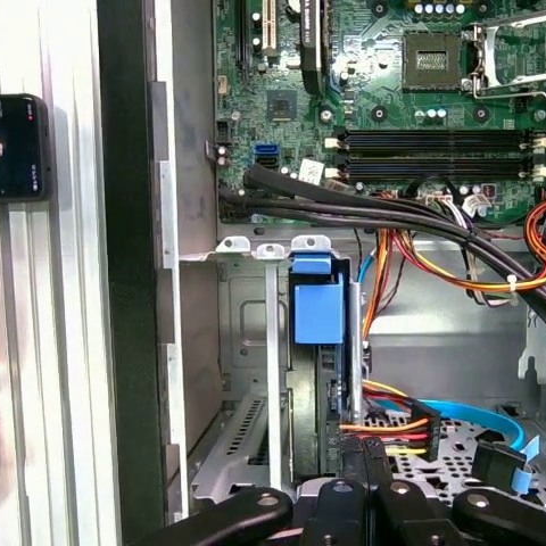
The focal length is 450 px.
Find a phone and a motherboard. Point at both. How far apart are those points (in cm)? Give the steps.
Phone: at (10, 141), depth ≈ 33.7 cm
Motherboard: at (347, 93), depth ≈ 32.7 cm
Offset across the image ≈ 25.7 cm
Depth offset = 33.7 − 32.7 = 1.0 cm
Distance = √(offset across the image² + depth offset²) = √(25.7² + 1.0²) = 25.7 cm
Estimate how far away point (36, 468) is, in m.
0.369
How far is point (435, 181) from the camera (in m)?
0.323
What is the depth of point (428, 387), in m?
0.363
